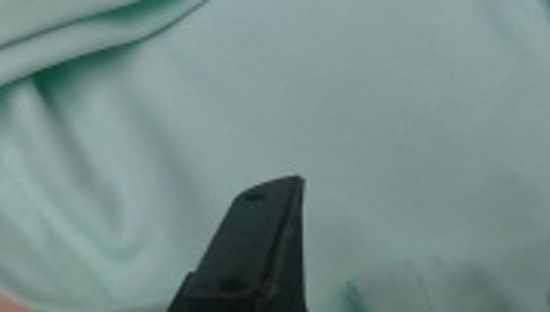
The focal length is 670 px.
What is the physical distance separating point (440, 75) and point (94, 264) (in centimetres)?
8.3

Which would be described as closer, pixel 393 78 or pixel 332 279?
pixel 332 279

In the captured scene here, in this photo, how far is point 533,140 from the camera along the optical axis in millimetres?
138

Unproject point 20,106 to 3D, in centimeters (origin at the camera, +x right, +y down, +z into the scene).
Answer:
(-5.5, -1.1, 15.6)

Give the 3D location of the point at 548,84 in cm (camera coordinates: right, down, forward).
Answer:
(6.1, -1.6, 14.4)

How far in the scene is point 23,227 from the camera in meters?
0.144

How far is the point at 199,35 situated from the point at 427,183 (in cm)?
6.4

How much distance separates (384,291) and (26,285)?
7.2cm

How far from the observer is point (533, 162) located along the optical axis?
136mm

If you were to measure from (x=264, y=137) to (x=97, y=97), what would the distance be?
39 millimetres

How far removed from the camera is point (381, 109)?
14.6cm

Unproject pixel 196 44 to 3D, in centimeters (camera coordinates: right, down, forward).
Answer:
(-1.7, -2.5, 16.0)

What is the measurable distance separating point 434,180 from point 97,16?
0.086m

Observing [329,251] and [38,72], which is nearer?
[329,251]

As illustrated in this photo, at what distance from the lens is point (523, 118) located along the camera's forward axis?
141 mm

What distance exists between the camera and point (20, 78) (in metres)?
0.157

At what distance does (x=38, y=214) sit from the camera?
5.70 inches

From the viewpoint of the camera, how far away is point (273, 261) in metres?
0.078

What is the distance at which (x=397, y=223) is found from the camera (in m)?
0.134

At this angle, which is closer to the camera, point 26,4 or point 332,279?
point 332,279

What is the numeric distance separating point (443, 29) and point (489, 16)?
12 millimetres
